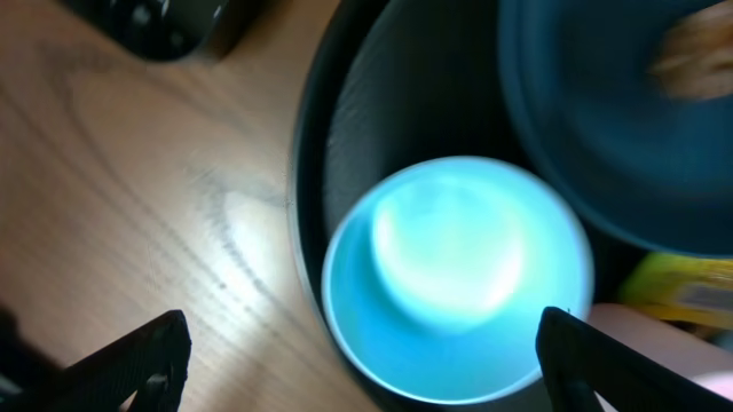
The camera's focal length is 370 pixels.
depth from camera for point (192, 220)
Measure in centimeters. Answer in a sentence.

Seen from the camera, point (192, 220) lies at a depth of 22.0 cm.

Compute the depth of point (34, 175) in camera coordinates. Measure in centimeters. Answer in a sentence.

The z-distance from the camera to point (34, 175) is 21.8 cm.

What distance separates point (440, 188) from the camera? Measure in centimeters. Answer in a sentence.

The distance between the lens and point (440, 188) is 20.4 cm.

Which one is deeper in the image, point (127, 190) or point (712, 38)? Answer in a sentence.

Comparing point (127, 190) and point (712, 38), the more distant object is point (127, 190).

distance from camera to point (84, 80)? Measure in centimeters. Answer in a sentence.

Measured from the camera, point (84, 80) is 20.8 cm away.

Let me know the depth of point (65, 174). Measure in centimeters. Answer in a sentence.

The distance from the camera to point (65, 174) is 21.7 cm.

